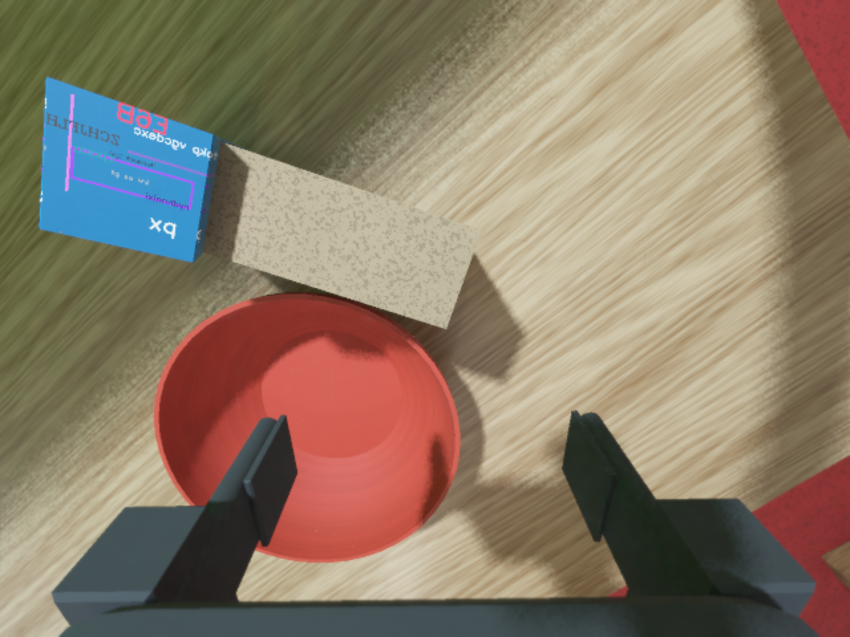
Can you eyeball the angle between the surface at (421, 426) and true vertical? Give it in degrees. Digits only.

43

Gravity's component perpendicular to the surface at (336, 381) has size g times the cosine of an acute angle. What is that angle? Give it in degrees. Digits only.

0

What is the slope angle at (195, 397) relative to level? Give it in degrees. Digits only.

63

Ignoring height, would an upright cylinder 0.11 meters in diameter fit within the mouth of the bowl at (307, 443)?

yes

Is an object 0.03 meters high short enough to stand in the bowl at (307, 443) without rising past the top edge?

yes

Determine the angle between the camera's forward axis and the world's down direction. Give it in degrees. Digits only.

15

